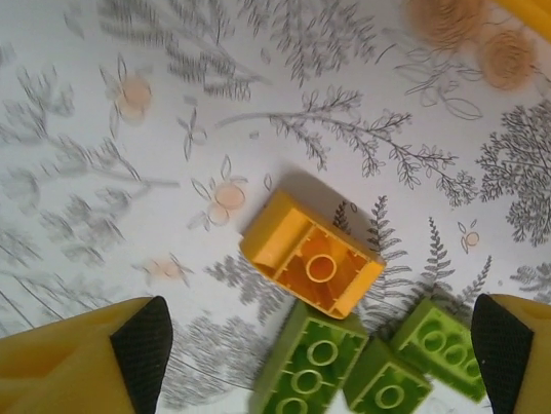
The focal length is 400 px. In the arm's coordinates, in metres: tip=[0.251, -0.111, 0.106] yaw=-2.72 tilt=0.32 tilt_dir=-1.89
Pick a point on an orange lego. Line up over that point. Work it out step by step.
Orange lego: pixel (294, 247)
Spot straight below the gripper: (279, 213)
Error right in the picture: about 0.006 m
Error up in the picture: about -0.014 m
Picture right, in the arm's axes = (cos(yaw), sin(yaw)) = (cos(-2.72), sin(-2.72)) = (-0.912, -0.409)
Picture up, in the arm's axes = (-sin(yaw), cos(yaw)) = (0.409, -0.912)
Move = error right * picture right + error up * picture up = 0.006 * (-0.912, -0.409) + (-0.014) * (0.409, -0.912) = (-0.011, 0.010) m
Target = tip + move = (0.251, -0.111) + (-0.011, 0.010) = (0.240, -0.101) m
Length of the move = sqrt((-0.011)^2 + 0.010^2) = 0.015 m
Lined up already (within 0.02 m)? 0.015 < 0.02, so yes
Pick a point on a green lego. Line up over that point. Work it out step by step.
Green lego: pixel (431, 339)
Spot straight below the gripper: (279, 213)
Error right in the picture: about 0.077 m
Error up in the picture: about -0.078 m
Picture right, in the arm's axes = (cos(yaw), sin(yaw)) = (cos(-2.72), sin(-2.72)) = (-0.912, -0.409)
Picture up, in the arm's axes = (-sin(yaw), cos(yaw)) = (0.409, -0.912)
Move = error right * picture right + error up * picture up = 0.077 * (-0.912, -0.409) + (-0.078) * (0.409, -0.912) = (-0.102, 0.040) m
Target = tip + move = (0.251, -0.111) + (-0.102, 0.040) = (0.149, -0.071) m
Length of the move = sqrt((-0.102)^2 + 0.040^2) = 0.110 m
Lined up already (within 0.02 m)? 0.110 >= 0.02, so no
